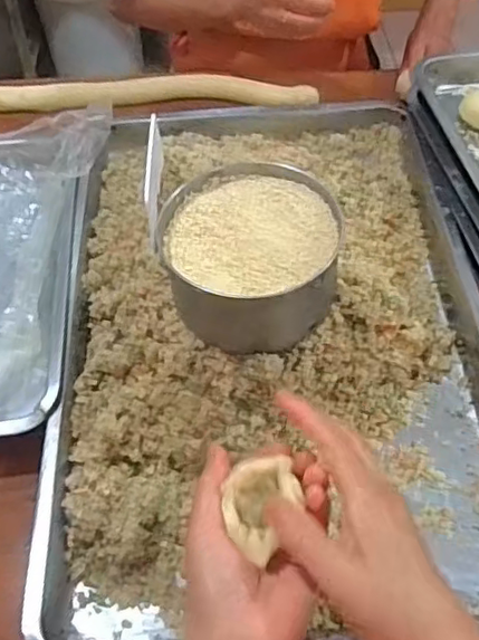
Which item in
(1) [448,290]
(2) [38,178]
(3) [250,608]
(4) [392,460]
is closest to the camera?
(3) [250,608]

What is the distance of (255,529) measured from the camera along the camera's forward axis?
15.45 inches

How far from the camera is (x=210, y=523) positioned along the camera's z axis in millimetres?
391

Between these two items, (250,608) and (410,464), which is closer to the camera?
(250,608)

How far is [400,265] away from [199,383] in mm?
283

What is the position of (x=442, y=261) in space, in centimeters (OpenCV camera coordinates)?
(20.8, -5.9, 67.5)

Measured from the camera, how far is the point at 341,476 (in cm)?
37.8

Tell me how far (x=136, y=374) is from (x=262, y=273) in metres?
0.15

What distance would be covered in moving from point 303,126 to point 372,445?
424 millimetres

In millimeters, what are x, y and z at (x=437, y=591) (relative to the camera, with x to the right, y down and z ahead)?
(105, 144, 353)

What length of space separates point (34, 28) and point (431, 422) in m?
1.71

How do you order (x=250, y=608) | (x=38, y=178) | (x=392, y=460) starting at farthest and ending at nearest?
1. (x=38, y=178)
2. (x=392, y=460)
3. (x=250, y=608)

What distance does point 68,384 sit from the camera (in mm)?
584

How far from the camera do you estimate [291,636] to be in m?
0.37

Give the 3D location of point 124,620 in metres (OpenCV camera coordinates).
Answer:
(-0.086, 0.225, 0.503)

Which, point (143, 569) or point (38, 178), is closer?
point (143, 569)

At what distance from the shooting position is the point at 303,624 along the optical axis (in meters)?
0.37

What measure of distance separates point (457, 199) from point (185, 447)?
380mm

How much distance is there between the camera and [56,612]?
497mm

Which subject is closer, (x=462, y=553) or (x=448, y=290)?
(x=462, y=553)

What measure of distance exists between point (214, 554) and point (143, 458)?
184 mm

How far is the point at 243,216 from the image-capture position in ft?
1.76

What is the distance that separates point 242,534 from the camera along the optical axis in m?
0.39
